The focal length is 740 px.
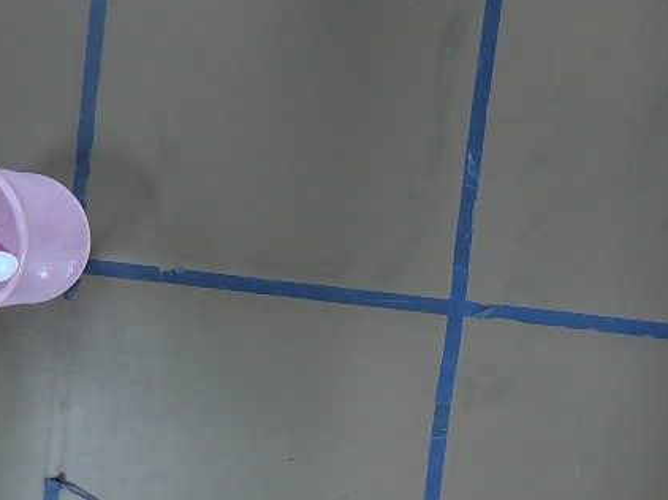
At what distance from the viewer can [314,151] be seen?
469 mm

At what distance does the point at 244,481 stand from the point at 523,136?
0.930 feet

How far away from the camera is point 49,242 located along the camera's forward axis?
40.8cm

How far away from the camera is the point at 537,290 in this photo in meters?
0.47

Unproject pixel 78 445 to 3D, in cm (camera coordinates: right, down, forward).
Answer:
(-16.7, 12.8, 47.6)

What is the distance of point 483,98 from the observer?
0.47m

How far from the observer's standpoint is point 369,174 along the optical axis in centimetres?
46.8

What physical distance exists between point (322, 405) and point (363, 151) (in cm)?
16.5

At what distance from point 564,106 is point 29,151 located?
33.7 cm

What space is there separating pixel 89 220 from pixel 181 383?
4.69 inches

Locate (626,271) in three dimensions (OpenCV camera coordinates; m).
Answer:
(0.185, 0.014, 0.463)

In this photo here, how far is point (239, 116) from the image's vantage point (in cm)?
47.0

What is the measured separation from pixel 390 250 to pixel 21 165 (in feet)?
0.79

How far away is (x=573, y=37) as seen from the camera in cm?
46.2

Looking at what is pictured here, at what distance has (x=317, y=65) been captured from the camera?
46.8 cm

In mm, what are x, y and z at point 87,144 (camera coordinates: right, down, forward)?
(-155, -66, 474)

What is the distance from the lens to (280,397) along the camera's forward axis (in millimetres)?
471

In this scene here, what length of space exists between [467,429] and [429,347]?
0.06m
